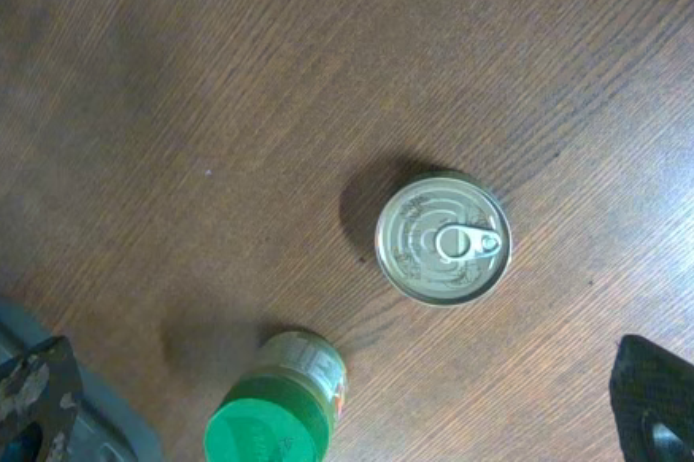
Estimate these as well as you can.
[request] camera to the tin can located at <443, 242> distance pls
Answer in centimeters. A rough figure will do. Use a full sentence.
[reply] Along the camera's viewing axis, the tin can located at <443, 242> is 29 cm out.
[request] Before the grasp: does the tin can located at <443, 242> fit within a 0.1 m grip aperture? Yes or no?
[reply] Yes.
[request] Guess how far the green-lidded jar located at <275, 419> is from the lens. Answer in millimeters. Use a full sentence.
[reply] The z-distance from the camera to the green-lidded jar located at <275, 419> is 274 mm.
